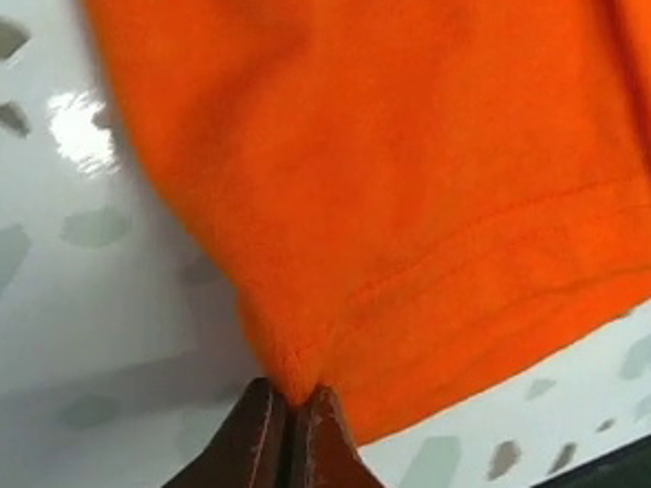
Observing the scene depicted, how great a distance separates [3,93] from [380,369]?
0.279 ft

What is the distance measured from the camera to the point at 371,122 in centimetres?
15.8

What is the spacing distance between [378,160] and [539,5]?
4.8cm

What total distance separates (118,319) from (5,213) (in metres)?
0.028

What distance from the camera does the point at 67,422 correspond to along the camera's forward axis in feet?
0.518

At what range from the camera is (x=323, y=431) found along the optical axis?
0.115 metres

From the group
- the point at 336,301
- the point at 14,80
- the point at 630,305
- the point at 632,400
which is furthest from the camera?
the point at 632,400

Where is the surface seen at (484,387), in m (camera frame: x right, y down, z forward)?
(0.035, 0.031, 0.187)

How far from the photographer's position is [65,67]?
139 mm

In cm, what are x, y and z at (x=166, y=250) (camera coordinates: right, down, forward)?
(-2.9, 0.1, 15.7)

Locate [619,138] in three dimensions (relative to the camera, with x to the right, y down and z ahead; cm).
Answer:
(6.5, -2.3, 18.8)

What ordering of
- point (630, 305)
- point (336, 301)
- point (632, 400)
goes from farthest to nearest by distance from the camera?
point (632, 400), point (630, 305), point (336, 301)

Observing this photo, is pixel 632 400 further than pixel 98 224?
Yes

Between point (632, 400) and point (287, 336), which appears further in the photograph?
point (632, 400)

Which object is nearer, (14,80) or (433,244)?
(14,80)

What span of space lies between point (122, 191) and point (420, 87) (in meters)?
0.058

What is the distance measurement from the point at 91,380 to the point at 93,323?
0.011 meters

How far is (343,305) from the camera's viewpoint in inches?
6.23

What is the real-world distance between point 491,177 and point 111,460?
3.67 inches

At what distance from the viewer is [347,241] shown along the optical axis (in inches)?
6.17

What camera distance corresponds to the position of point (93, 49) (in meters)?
0.141

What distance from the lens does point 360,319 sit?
163mm

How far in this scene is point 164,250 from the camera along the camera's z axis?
6.16 inches
